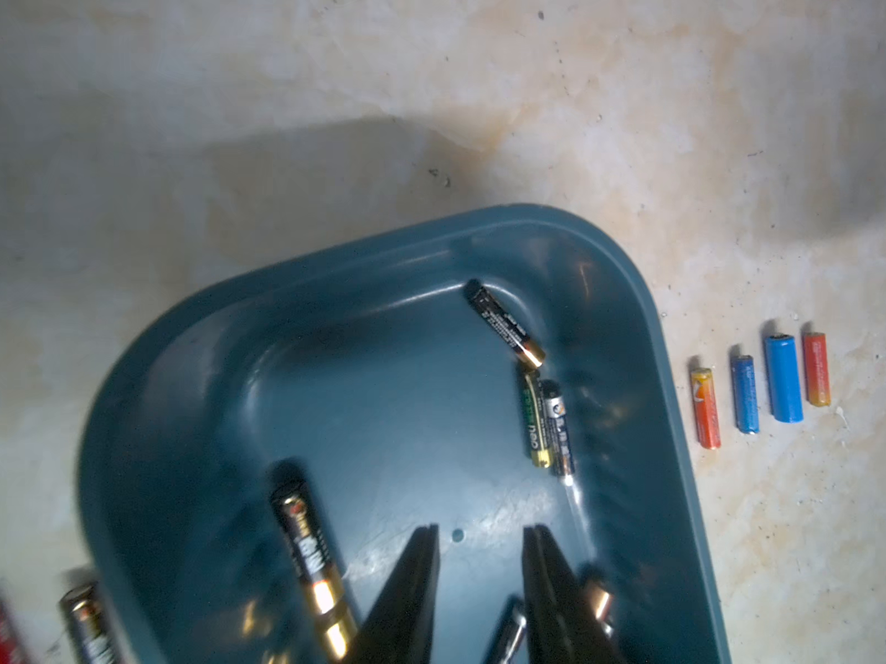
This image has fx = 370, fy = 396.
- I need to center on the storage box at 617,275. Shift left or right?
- Right, that's it.
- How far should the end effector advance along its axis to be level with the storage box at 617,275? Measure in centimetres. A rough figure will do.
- 5 cm more.
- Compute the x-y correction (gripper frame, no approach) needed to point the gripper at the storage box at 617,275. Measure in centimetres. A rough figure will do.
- Shift 4 cm to the right and 5 cm up.
